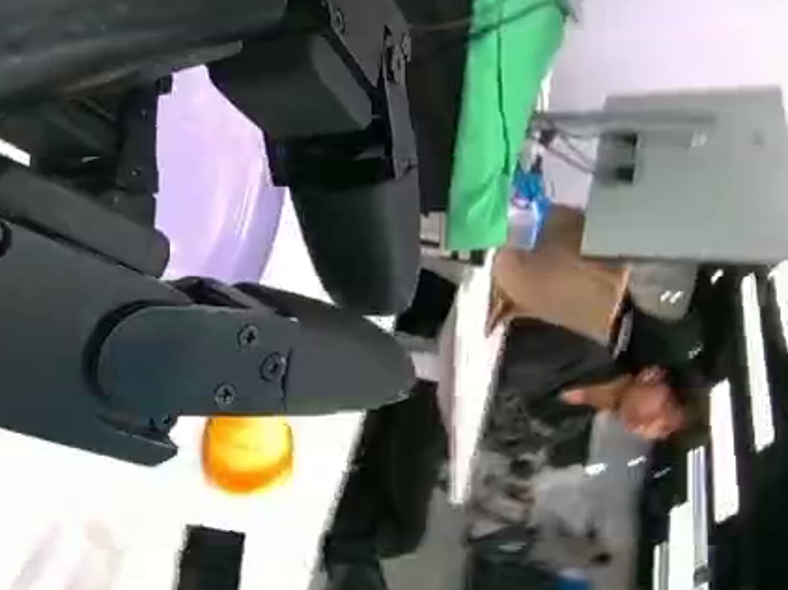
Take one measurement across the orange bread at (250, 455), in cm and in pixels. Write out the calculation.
Physical size ≈ 6.1 cm
Endpoints: (202, 455), (294, 455)
Size in pixels = 294 - 202 = 92 px
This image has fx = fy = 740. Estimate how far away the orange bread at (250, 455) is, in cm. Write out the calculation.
Depth = focal length * physical size / size in pixels = 740 * 6.1 / 92 = 49.1 cm
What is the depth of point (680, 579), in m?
4.61
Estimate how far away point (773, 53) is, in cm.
196.1
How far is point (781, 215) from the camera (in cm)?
121.1
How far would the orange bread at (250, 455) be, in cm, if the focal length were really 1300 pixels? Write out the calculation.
Depth = focal length * physical size / size in pixels = 1300 * 6.1 / 92 = 86.2 cm
